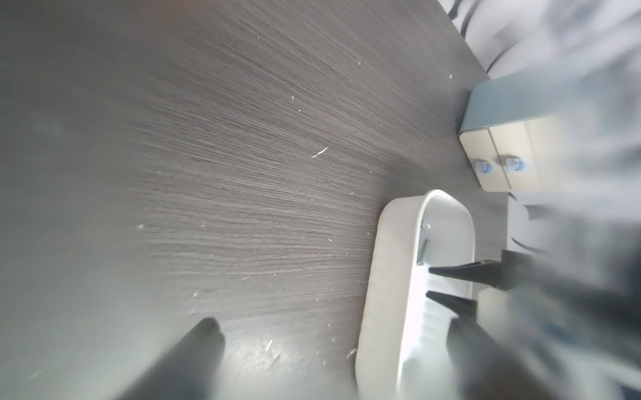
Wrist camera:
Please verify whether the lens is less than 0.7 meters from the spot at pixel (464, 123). yes
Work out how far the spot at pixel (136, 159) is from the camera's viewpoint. 0.171 meters
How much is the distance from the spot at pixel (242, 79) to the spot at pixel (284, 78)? 0.043 meters
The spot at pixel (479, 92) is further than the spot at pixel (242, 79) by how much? 0.292 meters
